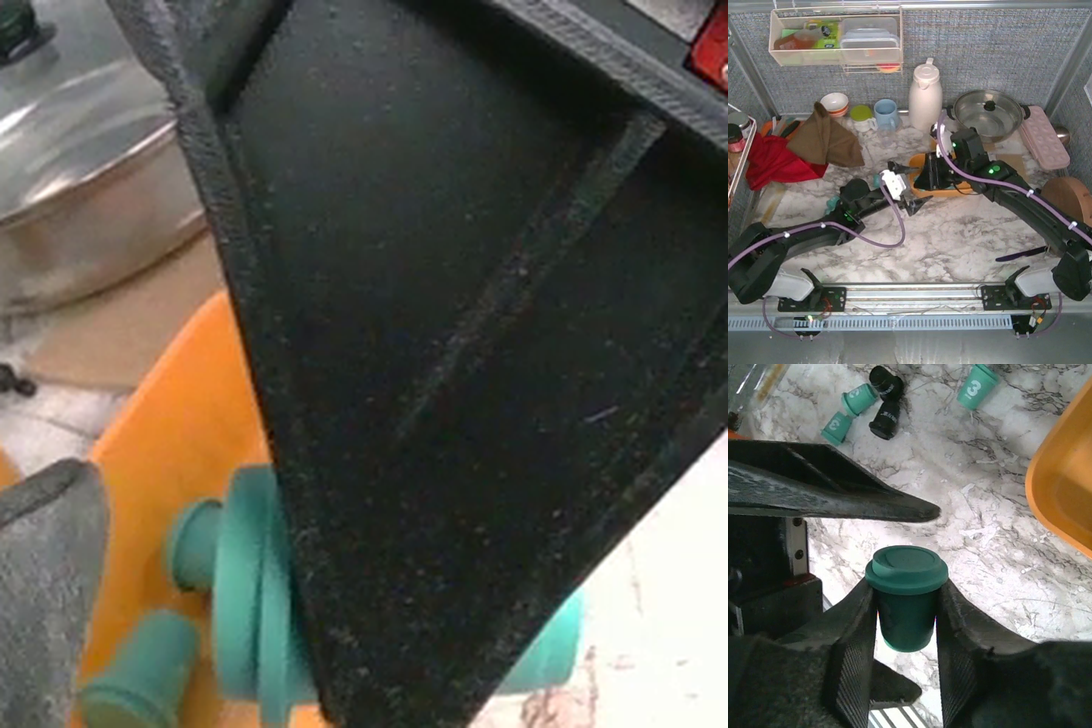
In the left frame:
Question: Which is closest to the camera between the lidded pot at column 12, row 154 and pixel column 311, row 503?
Answer: pixel column 311, row 503

Question: How far back from the lens is pixel column 497, row 261?
Answer: 4.5 inches

Question: Does pixel column 447, row 88 or pixel column 10, row 407 sit farther from the camera?
Answer: pixel column 10, row 407

Question: What's the spatial distance between the lidded pot at column 12, row 154 and pixel column 447, row 88?
Answer: 23.7 inches

Question: What's the spatial distance between pixel column 596, row 487 and pixel column 497, row 261?
Answer: 1.1 inches

Question: Give the depth of pixel column 585, row 246 relative to the camera.
Answer: 4.4 inches

